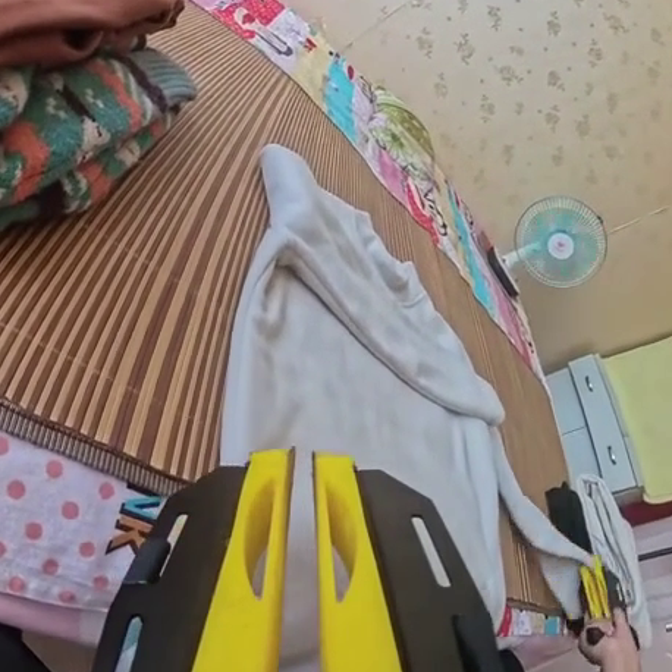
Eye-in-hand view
farther one between pixel (157, 399) and pixel (157, 126) ... pixel (157, 126)
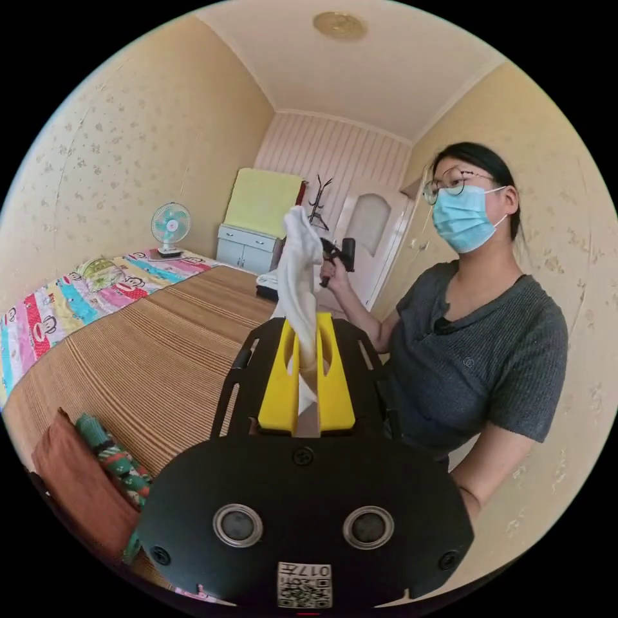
farther one between pixel (358, 235) and pixel (339, 409) ... pixel (358, 235)
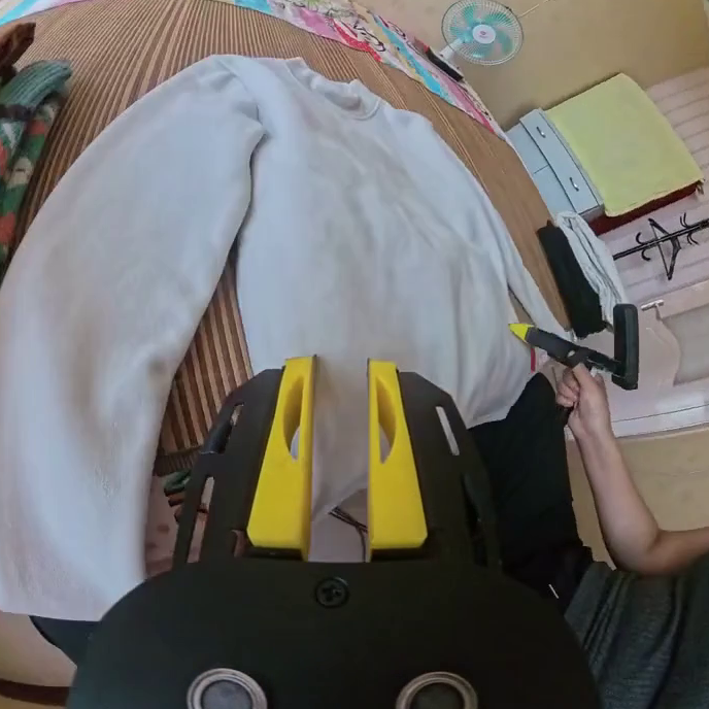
farther one between pixel (443, 506) and pixel (304, 601) ... pixel (443, 506)
